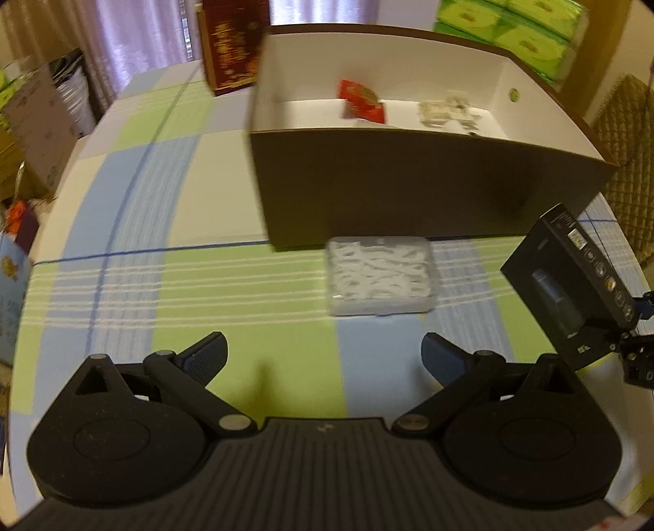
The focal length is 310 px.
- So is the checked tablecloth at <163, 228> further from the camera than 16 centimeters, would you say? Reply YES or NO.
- YES
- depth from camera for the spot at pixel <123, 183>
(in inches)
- 11.7 inches
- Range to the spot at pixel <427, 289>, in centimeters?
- 22.4 centimeters
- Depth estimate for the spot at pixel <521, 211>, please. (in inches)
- 9.4 inches
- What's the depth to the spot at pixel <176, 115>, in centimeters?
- 36.6 centimeters
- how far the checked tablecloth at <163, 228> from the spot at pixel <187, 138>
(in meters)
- 0.144 meters
